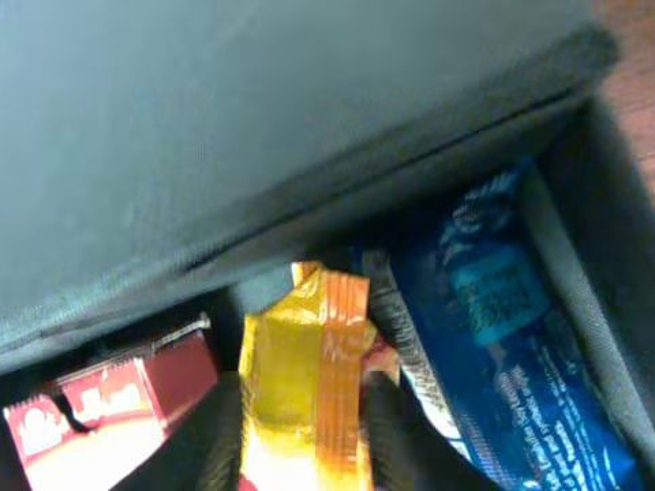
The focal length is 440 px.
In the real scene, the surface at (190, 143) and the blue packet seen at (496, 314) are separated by 7.5 centimetres, point to point.
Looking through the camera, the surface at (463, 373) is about 10.0 centimetres away.
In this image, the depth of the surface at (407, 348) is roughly 10.6 centimetres.
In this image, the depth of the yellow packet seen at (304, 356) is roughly 9.2 centimetres.
